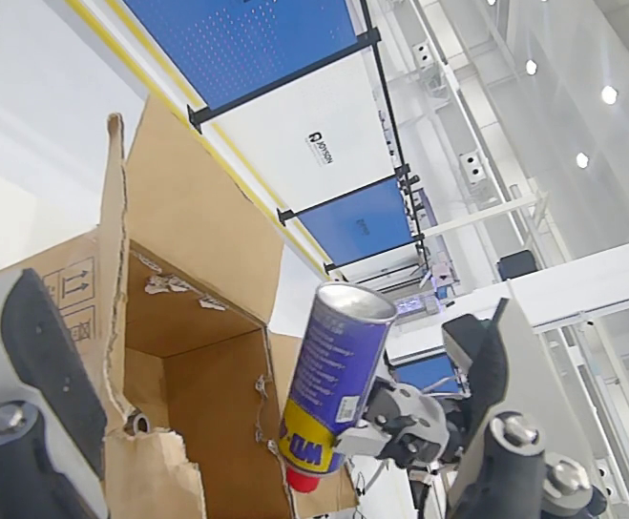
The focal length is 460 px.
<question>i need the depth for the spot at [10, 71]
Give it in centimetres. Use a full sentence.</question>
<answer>In this image, the depth of the spot at [10, 71] is roughly 137.7 cm.</answer>
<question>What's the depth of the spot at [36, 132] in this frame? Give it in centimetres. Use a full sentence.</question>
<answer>Along the camera's viewing axis, the spot at [36, 132] is 140.6 cm out.</answer>
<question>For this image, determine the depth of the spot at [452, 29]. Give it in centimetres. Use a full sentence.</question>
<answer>Measured from the camera, the spot at [452, 29] is 878.7 cm away.</answer>
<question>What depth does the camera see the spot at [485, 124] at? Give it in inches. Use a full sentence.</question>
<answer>Seen from the camera, the spot at [485, 124] lies at a depth of 329.3 in.</answer>
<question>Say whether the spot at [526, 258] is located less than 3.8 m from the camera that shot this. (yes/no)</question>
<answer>no</answer>
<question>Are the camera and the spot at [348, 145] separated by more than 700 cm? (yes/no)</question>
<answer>no</answer>
